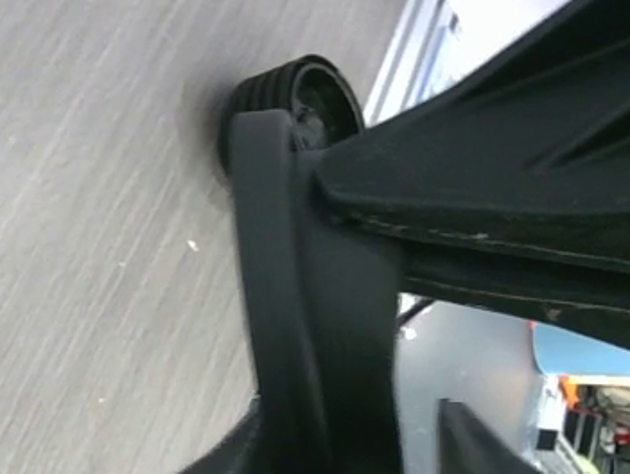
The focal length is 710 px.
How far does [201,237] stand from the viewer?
458mm

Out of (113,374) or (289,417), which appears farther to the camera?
(113,374)

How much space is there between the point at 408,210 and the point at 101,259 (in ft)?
1.041

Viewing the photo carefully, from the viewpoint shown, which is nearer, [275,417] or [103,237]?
[275,417]

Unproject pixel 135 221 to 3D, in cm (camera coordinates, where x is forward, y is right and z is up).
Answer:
(41.8, -10.2, 0.8)

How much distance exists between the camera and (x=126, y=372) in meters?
0.404

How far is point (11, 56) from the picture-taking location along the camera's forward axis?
1.210ft

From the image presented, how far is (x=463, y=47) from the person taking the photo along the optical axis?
77.5 centimetres

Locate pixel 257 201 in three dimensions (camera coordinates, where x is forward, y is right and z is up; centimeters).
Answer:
(10.9, -0.8, 0.5)

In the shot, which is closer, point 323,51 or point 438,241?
point 438,241

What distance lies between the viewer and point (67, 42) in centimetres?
39.5

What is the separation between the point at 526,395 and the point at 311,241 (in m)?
0.828

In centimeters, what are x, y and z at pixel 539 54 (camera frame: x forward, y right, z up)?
(12.1, 3.8, 3.1)

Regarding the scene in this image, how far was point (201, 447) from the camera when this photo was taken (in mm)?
443

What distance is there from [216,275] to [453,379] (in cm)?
34.0

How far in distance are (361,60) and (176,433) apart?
34.9 cm

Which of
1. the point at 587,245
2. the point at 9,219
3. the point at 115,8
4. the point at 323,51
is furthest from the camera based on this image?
the point at 323,51

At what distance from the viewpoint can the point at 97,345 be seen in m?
0.391

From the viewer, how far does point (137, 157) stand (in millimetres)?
423

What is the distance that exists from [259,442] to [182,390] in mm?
342

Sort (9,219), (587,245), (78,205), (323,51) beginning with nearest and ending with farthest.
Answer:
1. (587,245)
2. (9,219)
3. (78,205)
4. (323,51)

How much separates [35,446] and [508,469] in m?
0.322

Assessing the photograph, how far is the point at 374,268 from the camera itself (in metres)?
0.115
